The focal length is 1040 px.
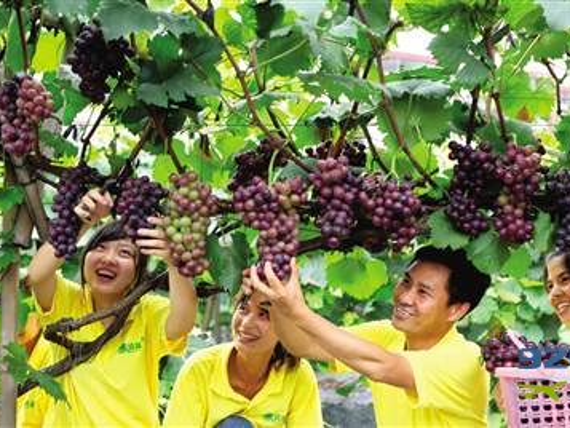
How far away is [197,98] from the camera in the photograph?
2.05 metres

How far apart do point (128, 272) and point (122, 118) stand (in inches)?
29.5

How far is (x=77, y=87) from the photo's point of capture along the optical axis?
218cm

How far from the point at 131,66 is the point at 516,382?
1.07m

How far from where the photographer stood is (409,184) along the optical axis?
6.82 feet

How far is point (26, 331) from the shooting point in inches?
123

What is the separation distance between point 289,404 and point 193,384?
29cm

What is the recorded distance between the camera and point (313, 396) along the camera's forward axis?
3056 mm

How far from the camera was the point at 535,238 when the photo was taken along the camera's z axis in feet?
6.86

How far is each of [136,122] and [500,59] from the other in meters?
0.79

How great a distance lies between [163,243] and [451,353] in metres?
0.92

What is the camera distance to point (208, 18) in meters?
1.93

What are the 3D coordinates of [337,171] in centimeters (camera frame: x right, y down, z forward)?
(10, -8, 200)

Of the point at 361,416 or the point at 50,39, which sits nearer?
the point at 50,39

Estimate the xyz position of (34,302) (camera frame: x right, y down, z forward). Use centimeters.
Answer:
(-70, 25, 286)

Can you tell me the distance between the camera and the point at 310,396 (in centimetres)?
305

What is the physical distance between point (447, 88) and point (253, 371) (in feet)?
4.02

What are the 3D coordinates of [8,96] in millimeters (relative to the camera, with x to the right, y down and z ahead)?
(-544, -231, 2018)

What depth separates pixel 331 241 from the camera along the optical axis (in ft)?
6.51

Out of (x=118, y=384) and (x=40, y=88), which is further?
(x=118, y=384)

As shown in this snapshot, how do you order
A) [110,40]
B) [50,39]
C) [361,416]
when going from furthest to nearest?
[361,416] → [50,39] → [110,40]

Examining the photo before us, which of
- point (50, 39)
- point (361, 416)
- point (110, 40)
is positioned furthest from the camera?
point (361, 416)

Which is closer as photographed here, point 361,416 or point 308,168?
point 308,168
